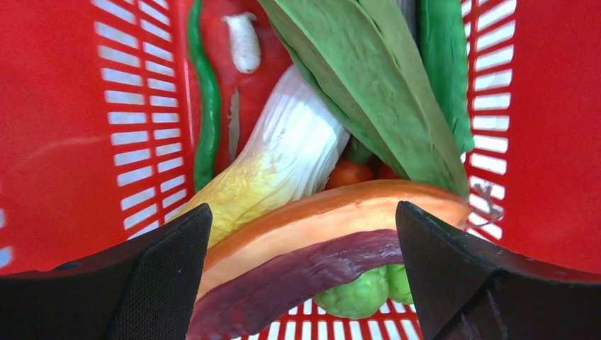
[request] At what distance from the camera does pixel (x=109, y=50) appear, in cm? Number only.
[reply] 21.1
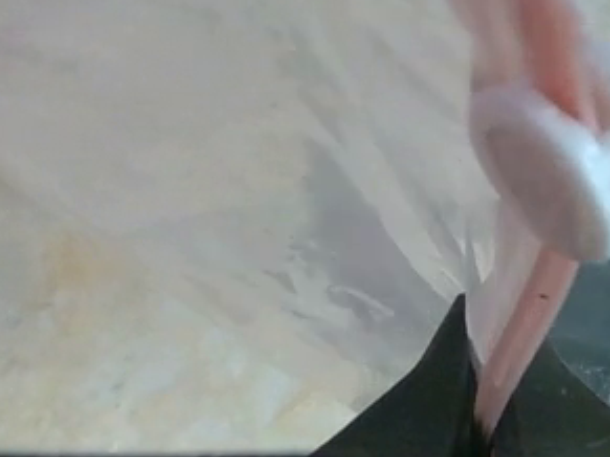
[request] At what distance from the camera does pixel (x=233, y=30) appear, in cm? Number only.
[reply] 39.1
